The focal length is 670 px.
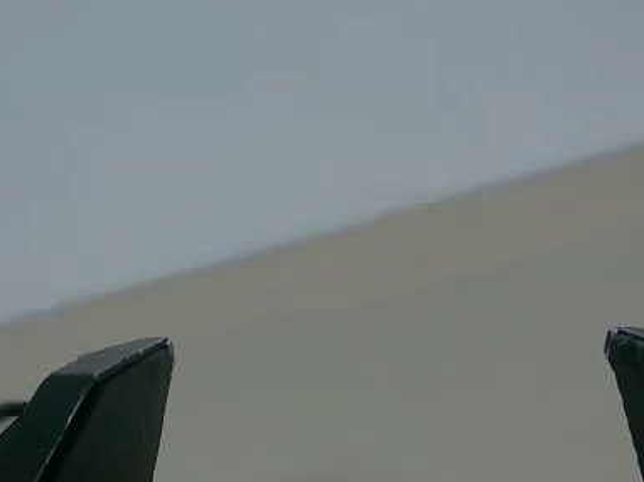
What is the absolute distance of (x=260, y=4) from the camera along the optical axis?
55.6 cm

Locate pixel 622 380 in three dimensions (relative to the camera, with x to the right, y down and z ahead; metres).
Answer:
(0.044, 0.021, 0.097)

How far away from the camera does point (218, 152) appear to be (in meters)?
0.608

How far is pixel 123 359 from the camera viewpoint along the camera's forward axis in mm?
85

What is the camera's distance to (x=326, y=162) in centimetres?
60.9

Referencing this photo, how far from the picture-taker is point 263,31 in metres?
0.565

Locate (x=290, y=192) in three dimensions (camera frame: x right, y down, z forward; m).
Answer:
(-0.029, -0.044, 0.621)

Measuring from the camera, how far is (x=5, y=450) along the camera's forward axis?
64mm

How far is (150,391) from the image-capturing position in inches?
3.66

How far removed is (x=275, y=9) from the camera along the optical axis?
55.8 centimetres

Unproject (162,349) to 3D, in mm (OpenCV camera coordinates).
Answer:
(-24, 17, 101)

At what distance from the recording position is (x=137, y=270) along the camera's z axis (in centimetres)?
66.5
